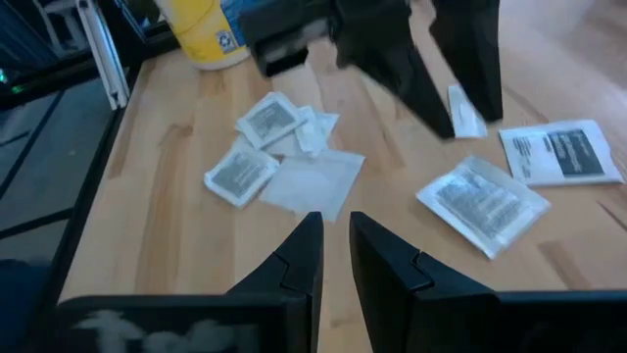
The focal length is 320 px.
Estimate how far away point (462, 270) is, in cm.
17.5
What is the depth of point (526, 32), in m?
0.286
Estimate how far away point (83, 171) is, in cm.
32.6
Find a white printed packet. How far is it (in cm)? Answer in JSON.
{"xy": [488, 206], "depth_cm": 19.3}
